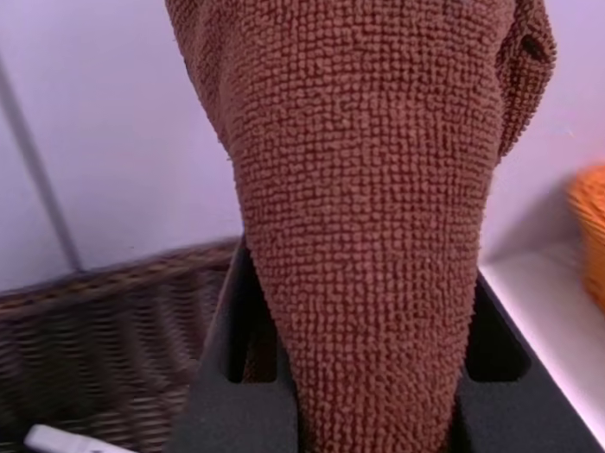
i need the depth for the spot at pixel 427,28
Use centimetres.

approximately 6 cm

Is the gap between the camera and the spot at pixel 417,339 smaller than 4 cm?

no

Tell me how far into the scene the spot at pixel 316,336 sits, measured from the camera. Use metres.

approximately 0.07 m

